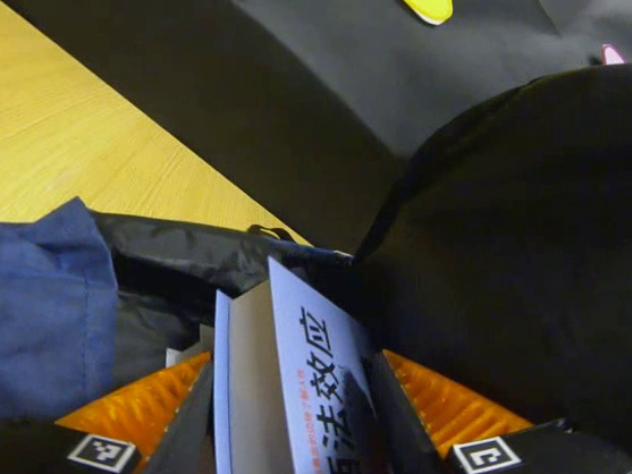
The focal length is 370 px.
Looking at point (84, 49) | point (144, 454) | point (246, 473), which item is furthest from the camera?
point (84, 49)

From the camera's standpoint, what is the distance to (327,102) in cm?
40.1

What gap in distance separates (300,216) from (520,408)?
0.42 m

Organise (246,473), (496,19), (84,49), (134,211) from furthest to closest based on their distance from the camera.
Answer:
(496,19), (84,49), (134,211), (246,473)

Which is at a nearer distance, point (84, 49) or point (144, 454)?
point (144, 454)

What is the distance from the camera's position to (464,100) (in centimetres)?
41.6

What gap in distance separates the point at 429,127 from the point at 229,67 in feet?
0.87

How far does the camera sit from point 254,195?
47.2 cm

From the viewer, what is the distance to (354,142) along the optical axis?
1.424ft

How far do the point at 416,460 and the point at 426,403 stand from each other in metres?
0.03

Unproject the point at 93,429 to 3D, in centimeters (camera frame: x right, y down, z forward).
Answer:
(-6.1, 6.3, 7.3)

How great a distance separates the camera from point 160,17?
1.022ft

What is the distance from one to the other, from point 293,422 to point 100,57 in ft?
1.51

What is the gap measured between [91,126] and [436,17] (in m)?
0.43

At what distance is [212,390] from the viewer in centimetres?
11.8

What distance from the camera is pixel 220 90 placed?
0.38m

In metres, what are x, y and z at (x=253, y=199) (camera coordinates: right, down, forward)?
(-0.084, -0.058, 0.476)

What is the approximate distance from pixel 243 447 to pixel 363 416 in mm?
50

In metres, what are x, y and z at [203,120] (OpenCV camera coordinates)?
(-0.136, -0.159, 0.399)

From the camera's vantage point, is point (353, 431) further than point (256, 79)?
No

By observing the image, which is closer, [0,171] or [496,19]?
[0,171]

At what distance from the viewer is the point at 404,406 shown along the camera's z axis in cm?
10.5

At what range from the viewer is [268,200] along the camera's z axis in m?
0.48
